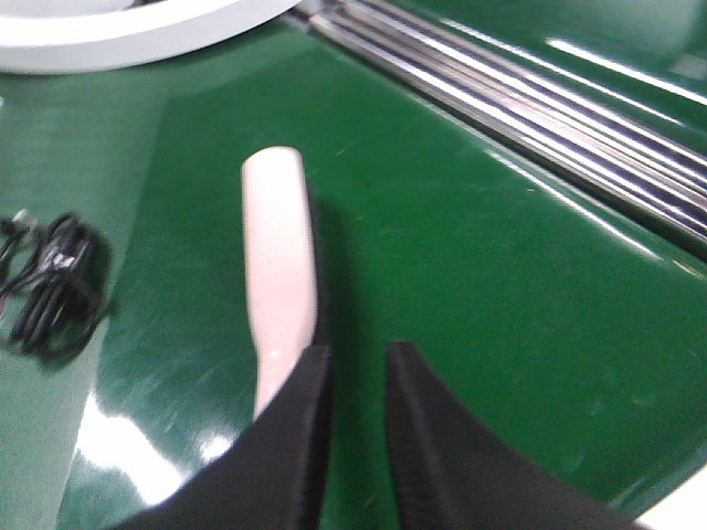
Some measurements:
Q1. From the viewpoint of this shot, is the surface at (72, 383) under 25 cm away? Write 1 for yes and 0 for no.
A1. 0

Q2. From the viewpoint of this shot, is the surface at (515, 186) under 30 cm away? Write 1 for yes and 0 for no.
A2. 0

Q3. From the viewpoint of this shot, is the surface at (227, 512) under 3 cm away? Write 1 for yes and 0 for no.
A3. 0

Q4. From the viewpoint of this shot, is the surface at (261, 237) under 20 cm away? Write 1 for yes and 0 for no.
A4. 0

